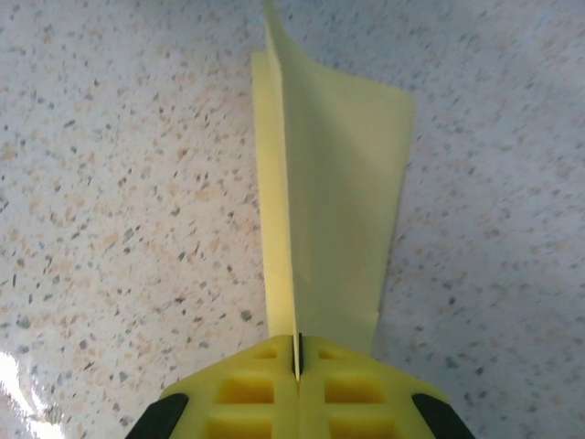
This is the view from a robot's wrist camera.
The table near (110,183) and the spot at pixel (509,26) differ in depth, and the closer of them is the table near (110,183).
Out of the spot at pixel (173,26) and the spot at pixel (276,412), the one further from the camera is the spot at pixel (173,26).
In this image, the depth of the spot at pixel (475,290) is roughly 5 inches.
